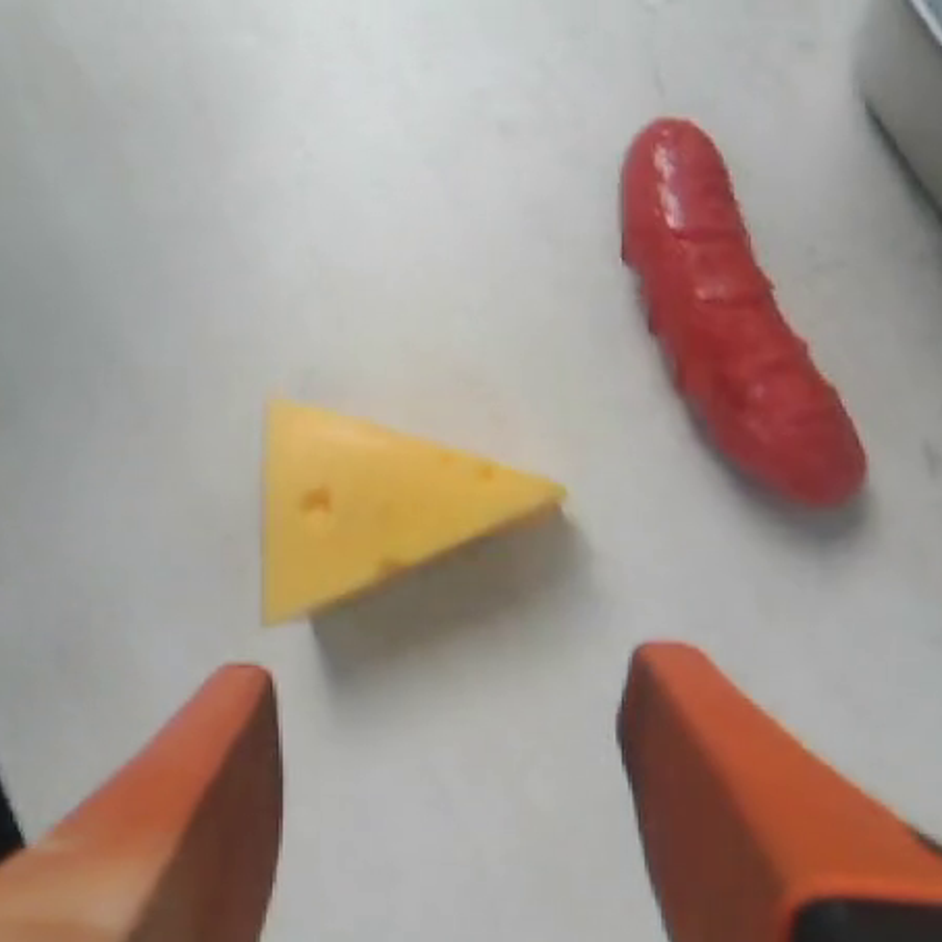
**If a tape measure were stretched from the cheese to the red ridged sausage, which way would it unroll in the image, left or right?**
right

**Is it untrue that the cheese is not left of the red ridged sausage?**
yes

